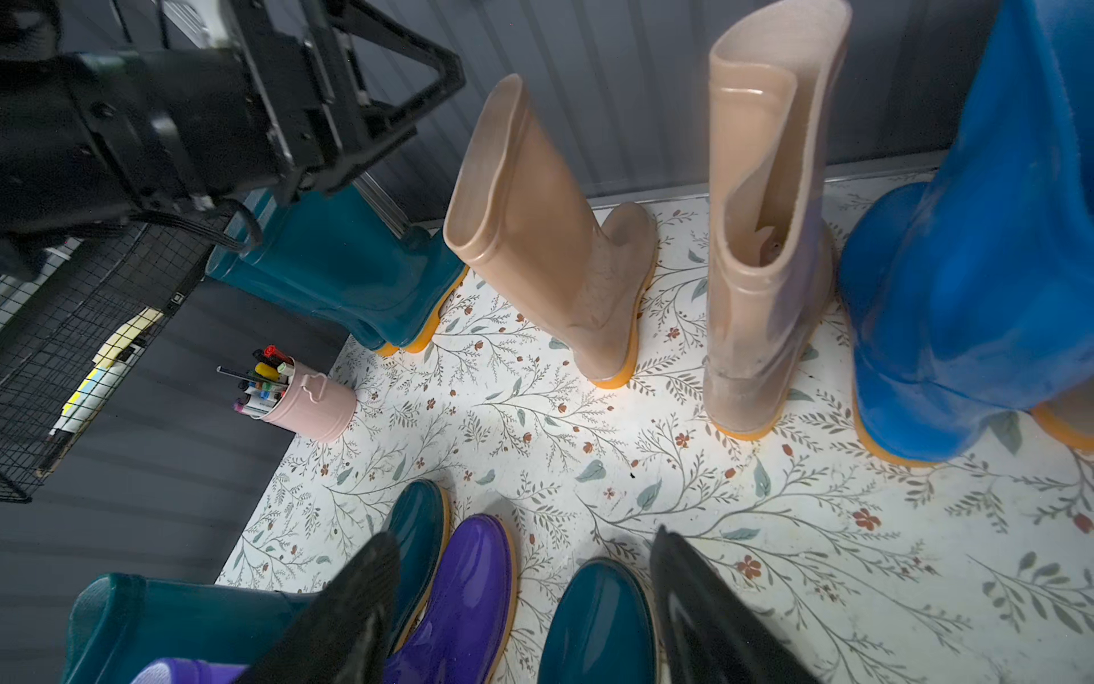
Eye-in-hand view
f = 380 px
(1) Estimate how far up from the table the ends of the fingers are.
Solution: approximately 29.8 cm
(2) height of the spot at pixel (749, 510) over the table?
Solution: approximately 0.0 cm
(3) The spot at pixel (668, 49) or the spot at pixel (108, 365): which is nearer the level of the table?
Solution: the spot at pixel (668, 49)
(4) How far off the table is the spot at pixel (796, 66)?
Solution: approximately 26.3 cm
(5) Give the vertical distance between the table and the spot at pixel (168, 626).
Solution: approximately 23.5 cm
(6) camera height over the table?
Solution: approximately 39.4 cm
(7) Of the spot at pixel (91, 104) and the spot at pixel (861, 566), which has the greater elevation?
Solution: the spot at pixel (91, 104)
